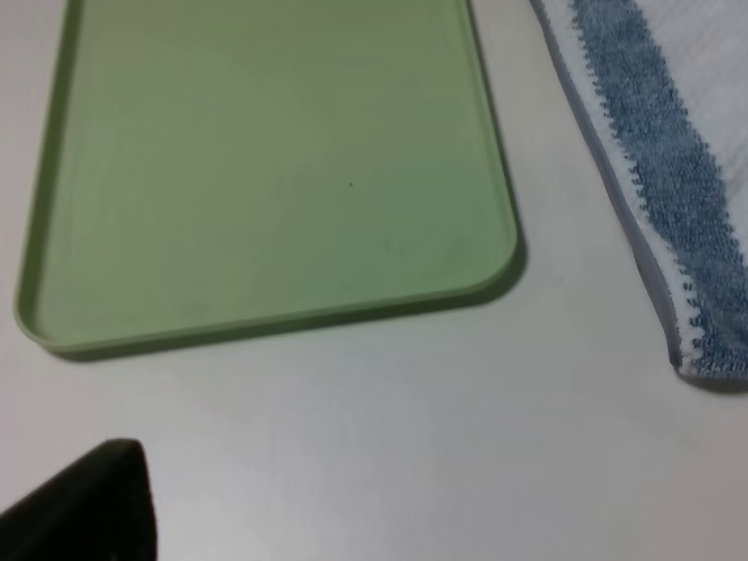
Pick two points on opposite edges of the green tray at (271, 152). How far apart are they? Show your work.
Actual size: about 26.8 cm
Opposite edges: (42, 165), (502, 165)
Apparent size = 502 - 42 = 460 px
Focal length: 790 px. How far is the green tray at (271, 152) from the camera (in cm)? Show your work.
Distance = focal length * actual size / apparent size = 790 * 26.8 / 460 = 46.0 cm
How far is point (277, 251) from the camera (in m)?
0.431
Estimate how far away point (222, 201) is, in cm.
45.1
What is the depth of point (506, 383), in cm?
38.5
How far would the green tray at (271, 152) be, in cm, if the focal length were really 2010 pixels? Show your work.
Distance = focal length * actual size / apparent size = 2010 * 26.8 / 460 = 117.1 cm
